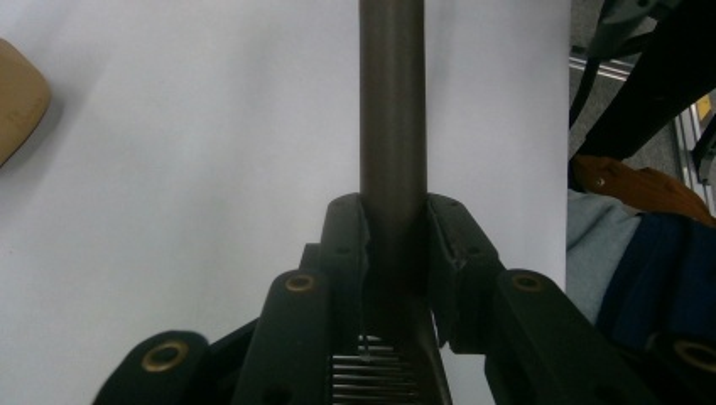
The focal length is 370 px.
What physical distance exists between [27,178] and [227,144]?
0.323ft

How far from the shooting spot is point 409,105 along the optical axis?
0.267ft

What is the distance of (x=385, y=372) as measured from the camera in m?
0.083

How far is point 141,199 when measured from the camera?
18.8 centimetres

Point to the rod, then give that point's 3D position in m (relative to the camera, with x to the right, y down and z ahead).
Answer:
[389, 102], at (0.007, -0.022, 0.081)

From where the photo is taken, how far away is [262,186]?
19.9cm

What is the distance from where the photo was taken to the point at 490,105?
23.8cm

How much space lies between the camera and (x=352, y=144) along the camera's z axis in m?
0.215

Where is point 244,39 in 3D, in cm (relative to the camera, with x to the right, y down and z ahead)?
(-7.3, -10.4, 23.3)

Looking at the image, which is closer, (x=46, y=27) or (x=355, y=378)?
(x=355, y=378)

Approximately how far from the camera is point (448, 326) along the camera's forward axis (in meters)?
0.079

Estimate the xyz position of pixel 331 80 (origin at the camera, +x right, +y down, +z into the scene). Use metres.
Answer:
(-0.017, -0.077, 0.230)

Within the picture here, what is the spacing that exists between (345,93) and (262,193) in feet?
0.270

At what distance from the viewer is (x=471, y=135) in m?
0.228

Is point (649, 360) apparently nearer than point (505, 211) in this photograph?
Yes

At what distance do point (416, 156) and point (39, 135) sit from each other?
215 mm

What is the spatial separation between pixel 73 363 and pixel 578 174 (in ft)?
1.560

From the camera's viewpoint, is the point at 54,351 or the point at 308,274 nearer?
the point at 308,274
